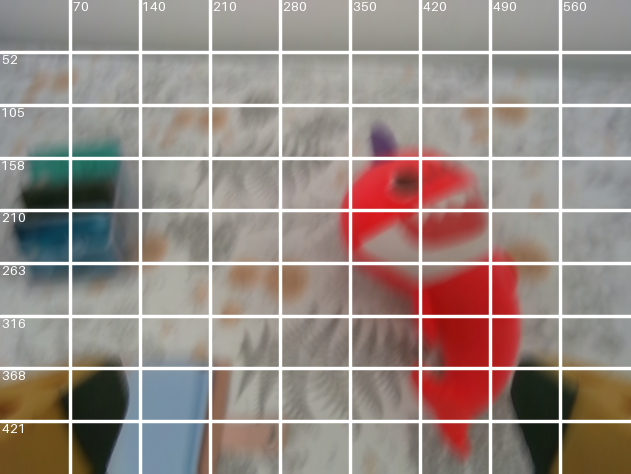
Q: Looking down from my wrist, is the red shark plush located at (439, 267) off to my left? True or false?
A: false
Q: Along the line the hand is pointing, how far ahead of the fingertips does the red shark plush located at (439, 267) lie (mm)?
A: ~163 mm
